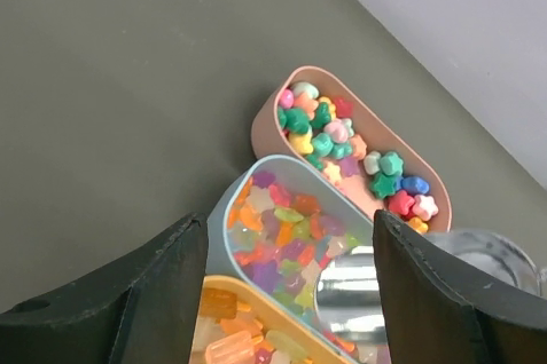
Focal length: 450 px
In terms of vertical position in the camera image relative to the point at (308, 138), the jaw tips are further down.
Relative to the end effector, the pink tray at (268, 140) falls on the left.
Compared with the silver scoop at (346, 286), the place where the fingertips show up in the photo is higher.
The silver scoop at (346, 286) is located 9.7 cm from the end effector's fingertips.
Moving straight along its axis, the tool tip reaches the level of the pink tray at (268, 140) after 14.2 cm.
